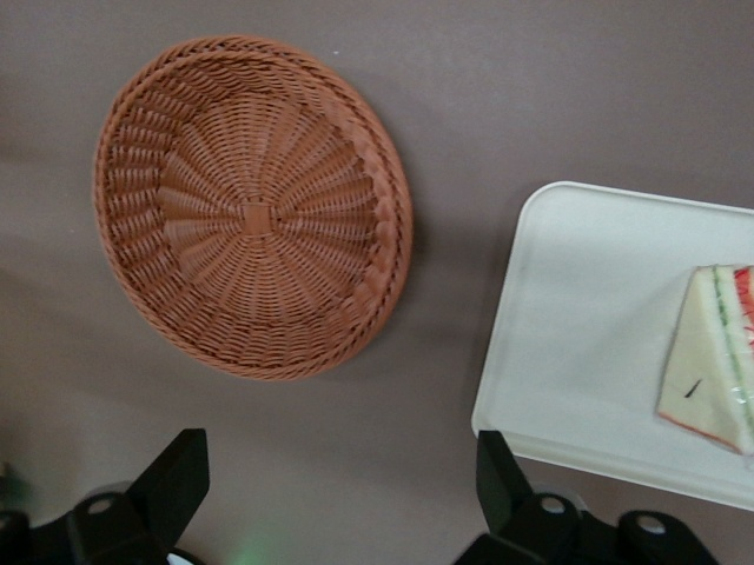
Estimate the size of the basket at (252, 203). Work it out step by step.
Real size ≈ 28.7 cm
Opposite edges: (253, 37), (253, 377)
Size in pixels = 377 - 37 = 340 px
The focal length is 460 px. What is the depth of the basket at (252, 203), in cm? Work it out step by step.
Distance = focal length × real size / size in pixels = 460 × 28.7 / 340 = 38.8 cm
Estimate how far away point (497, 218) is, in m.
0.395
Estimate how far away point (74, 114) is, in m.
0.448
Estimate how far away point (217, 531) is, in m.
0.582
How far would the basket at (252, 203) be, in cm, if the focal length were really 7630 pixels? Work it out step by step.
Distance = focal length × real size / size in pixels = 7630 × 28.7 / 340 = 644.1 cm
